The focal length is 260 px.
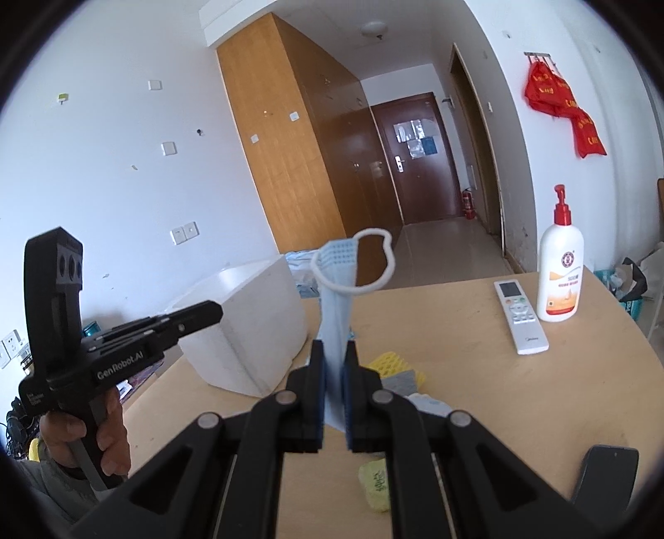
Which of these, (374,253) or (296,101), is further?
(374,253)

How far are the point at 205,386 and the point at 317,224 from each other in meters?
1.493

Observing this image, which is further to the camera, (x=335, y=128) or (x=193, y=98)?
(x=335, y=128)

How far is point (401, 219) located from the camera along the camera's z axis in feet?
12.575

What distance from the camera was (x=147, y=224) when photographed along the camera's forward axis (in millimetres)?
1005

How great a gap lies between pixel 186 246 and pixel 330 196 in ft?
3.156

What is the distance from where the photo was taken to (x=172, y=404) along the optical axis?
0.369 metres

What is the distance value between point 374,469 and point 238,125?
2094 millimetres

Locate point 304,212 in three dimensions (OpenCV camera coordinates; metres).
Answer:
(-0.202, -0.496, 1.755)

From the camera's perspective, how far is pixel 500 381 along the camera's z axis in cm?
23.7

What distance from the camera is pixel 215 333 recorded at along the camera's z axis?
0.985 feet

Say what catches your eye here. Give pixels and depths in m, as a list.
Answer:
- blue face mask [336,299]: 0.110 m

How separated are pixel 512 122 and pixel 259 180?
5.862ft

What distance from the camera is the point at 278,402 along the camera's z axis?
7.0 centimetres

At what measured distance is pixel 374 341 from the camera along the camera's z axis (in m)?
0.399

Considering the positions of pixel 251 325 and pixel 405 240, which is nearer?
pixel 251 325

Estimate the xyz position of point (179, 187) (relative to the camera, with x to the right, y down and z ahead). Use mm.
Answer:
(-870, -539, 1180)

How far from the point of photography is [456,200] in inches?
136.54
